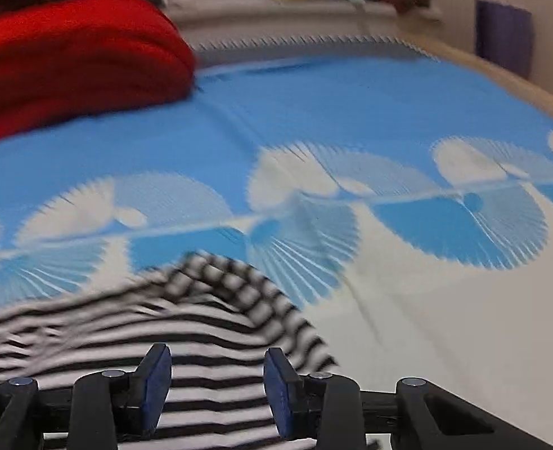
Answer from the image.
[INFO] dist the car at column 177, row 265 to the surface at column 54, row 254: car not visible
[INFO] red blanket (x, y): column 64, row 59
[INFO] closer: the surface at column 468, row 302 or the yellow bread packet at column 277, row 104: yellow bread packet not visible
